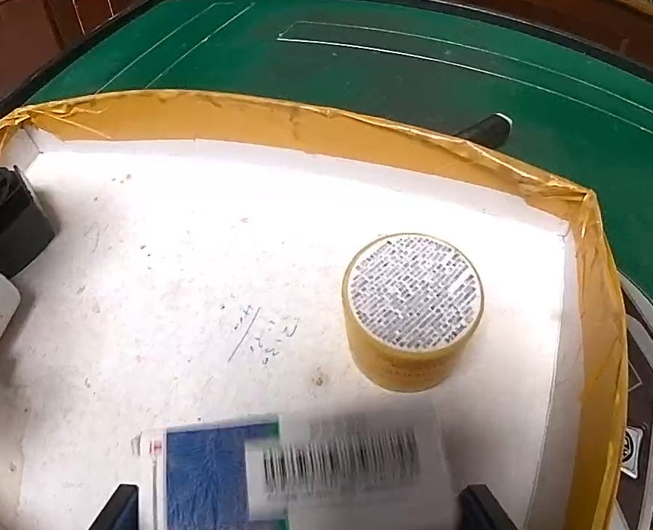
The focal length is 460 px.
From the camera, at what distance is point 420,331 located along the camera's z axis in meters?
0.119

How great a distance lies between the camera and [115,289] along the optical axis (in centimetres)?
17.3

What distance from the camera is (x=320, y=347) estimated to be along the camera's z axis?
153 millimetres

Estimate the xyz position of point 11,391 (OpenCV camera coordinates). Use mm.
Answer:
(-125, 44, 146)

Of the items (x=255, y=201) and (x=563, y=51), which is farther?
(x=563, y=51)

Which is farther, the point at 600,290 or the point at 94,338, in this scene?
the point at 94,338

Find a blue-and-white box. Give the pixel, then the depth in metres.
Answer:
[291, 490], 0.094 metres

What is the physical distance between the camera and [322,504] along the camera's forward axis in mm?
92

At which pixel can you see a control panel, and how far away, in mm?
(651, 415), 144 mm

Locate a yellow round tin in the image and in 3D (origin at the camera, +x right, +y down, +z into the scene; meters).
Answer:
(411, 311), at (0.023, 0.012, 0.123)

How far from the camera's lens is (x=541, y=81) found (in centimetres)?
31.5

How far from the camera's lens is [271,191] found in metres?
0.195

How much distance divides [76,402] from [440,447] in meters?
0.127

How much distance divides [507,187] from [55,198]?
0.212 meters

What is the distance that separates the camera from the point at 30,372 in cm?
15.1

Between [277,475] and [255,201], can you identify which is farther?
[255,201]

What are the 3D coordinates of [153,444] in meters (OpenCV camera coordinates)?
(-0.043, 0.043, 0.102)

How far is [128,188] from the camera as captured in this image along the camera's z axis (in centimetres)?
20.8

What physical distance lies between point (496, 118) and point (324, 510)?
0.229m

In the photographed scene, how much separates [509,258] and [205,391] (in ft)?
0.394
